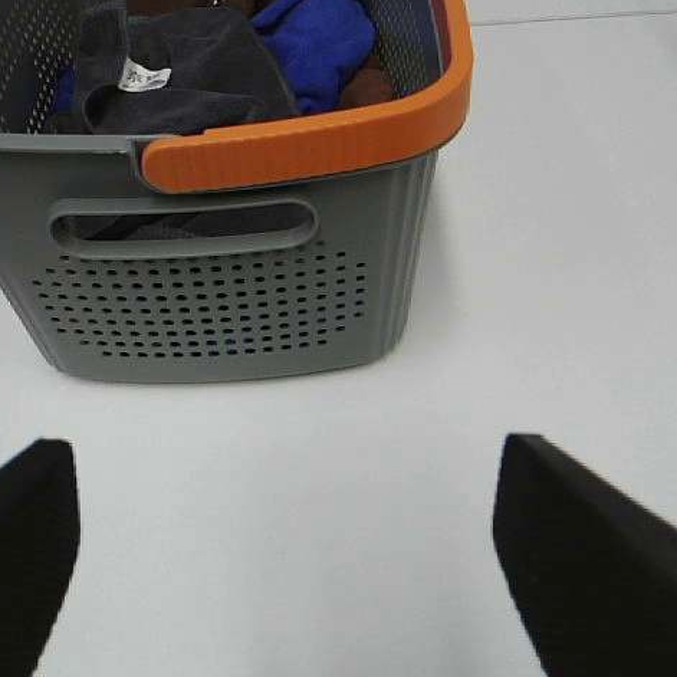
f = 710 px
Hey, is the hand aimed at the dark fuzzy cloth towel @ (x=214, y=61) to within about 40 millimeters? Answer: No.
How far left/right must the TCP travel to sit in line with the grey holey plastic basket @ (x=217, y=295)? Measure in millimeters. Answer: 31 millimeters left.
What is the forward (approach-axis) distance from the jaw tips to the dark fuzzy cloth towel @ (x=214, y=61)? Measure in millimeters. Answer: 429 millimeters.
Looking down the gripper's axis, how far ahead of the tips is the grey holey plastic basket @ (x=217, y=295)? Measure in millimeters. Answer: 237 millimeters.
